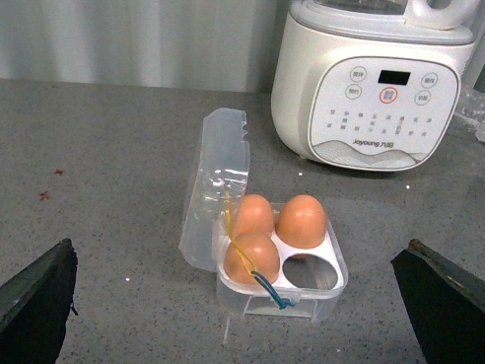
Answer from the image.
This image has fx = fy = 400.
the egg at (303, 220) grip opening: 0.038 m
